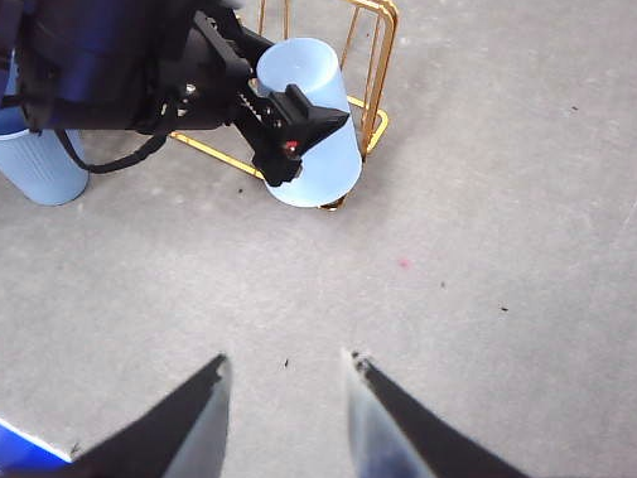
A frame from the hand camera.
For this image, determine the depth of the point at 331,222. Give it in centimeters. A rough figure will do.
About 50 cm
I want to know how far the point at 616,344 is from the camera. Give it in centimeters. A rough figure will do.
About 47 cm
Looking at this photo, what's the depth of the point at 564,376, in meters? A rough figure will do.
About 0.45 m
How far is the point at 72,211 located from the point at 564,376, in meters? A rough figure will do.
About 0.43 m
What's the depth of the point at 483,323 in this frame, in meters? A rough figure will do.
About 0.47 m
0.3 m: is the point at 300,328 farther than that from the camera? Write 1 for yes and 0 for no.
1
